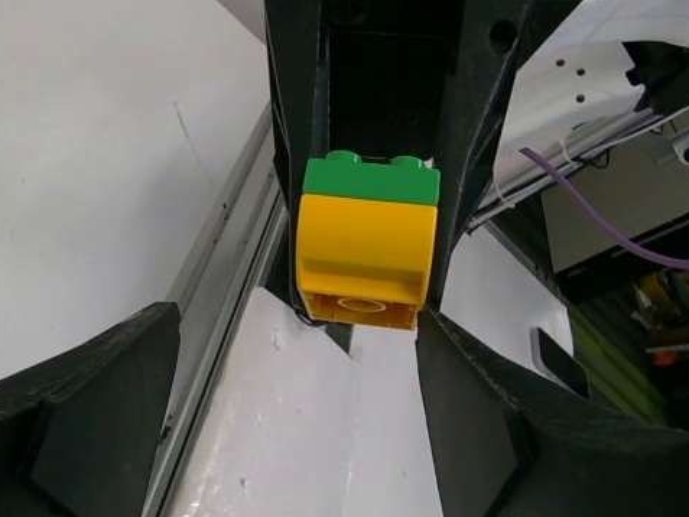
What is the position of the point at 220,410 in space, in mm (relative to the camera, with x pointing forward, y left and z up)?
(431, 96, -117)

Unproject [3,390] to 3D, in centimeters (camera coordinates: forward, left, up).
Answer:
(8.5, 5.3, -2.0)

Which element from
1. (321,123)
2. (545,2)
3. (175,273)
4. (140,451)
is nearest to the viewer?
(140,451)

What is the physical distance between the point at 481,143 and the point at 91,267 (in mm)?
338

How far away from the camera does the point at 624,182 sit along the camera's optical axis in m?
3.709

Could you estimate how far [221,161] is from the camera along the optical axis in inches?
22.41

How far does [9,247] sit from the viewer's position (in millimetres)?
373

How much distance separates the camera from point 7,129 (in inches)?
16.18

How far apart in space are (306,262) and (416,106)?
0.092m

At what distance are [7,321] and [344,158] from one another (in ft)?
1.017

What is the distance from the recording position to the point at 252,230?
1.837 feet

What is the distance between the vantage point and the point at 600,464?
0.178 feet

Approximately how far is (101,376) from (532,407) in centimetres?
7.0

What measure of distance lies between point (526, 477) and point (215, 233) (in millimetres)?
473

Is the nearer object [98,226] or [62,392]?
[62,392]

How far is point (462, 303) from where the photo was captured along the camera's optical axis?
0.783 metres

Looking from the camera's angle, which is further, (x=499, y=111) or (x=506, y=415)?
(x=499, y=111)

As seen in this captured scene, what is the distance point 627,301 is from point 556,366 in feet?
13.813

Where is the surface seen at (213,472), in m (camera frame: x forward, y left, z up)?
(0.402, 0.095, -0.154)

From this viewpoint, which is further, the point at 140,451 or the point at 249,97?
the point at 249,97

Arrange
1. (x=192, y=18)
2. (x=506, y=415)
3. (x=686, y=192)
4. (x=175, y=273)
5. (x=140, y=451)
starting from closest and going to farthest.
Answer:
(x=506, y=415), (x=140, y=451), (x=175, y=273), (x=192, y=18), (x=686, y=192)

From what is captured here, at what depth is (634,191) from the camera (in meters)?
3.625

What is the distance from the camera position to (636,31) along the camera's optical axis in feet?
1.206
